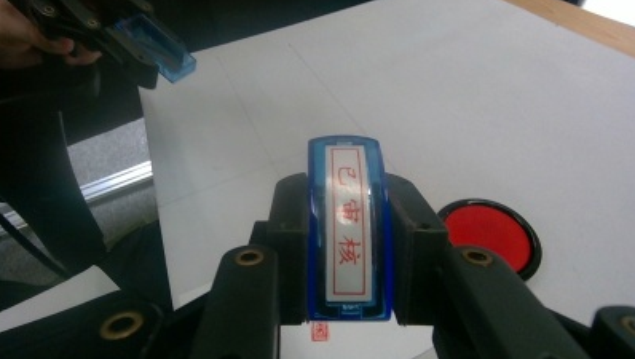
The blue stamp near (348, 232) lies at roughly 8.5 centimeters from the camera.
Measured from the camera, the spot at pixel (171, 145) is 34.8 centimeters away.
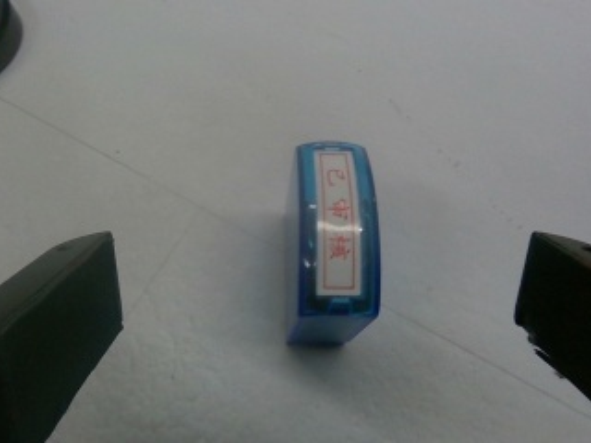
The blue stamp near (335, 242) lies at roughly 9.4 centimeters from the camera.
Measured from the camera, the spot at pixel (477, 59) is 19.6 centimeters away.
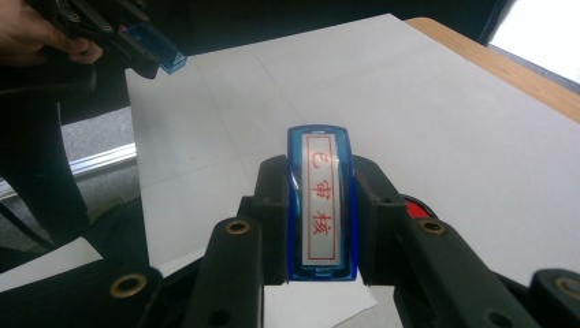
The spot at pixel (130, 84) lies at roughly 43.3 centimeters from the camera.
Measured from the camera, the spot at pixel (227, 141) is 35.2 centimeters away.
